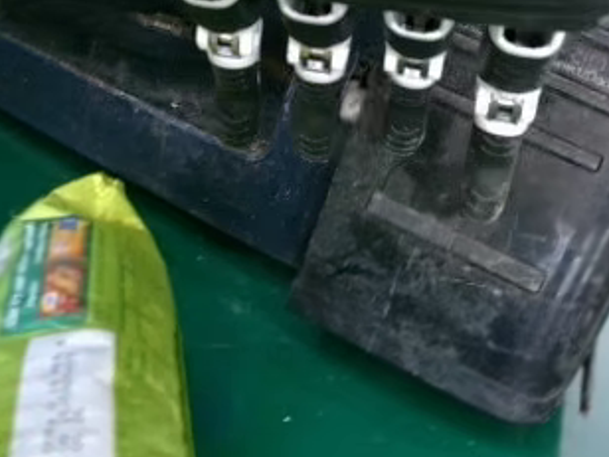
Identify the one closer to the camera: the surface at (574, 329) or the surface at (0, 42).
a. the surface at (574, 329) b. the surface at (0, 42)
a
What depth would a depth sensor at the camera report for the surface at (232, 254)?
a. 54 centimetres b. 11 centimetres c. 32 centimetres d. 18 centimetres
c
How far off is the surface at (228, 214) from whoever took this picture?
a. 60 centimetres b. 30 centimetres
b
Need to know how much deeper the surface at (435, 137) is than the surface at (4, 446).
a. 11 centimetres b. 15 centimetres
a
need distance the surface at (364, 258) to the surface at (4, 446)
a. 9 centimetres b. 26 centimetres c. 15 centimetres d. 5 centimetres
c
Find the distance between the surface at (364, 258) and the camera.
a. 14 centimetres b. 25 centimetres
b
